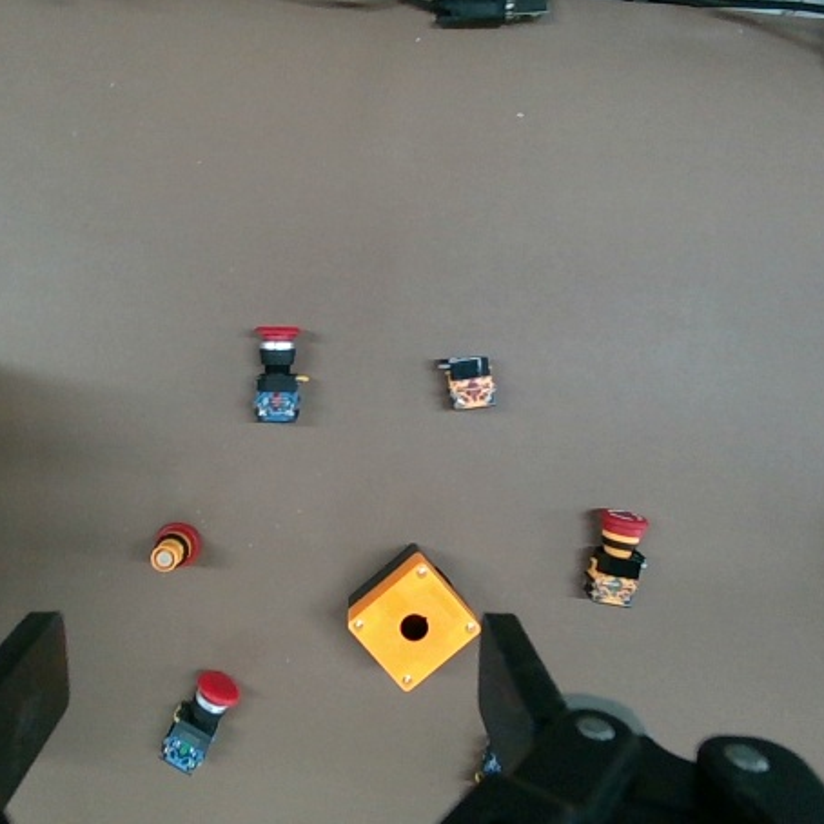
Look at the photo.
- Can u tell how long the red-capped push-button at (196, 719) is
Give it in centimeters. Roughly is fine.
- 8 cm.
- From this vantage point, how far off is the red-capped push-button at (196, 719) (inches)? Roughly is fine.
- I'd say 23 in.
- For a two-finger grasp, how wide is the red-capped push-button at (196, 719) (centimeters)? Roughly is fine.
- Close to 4 cm.
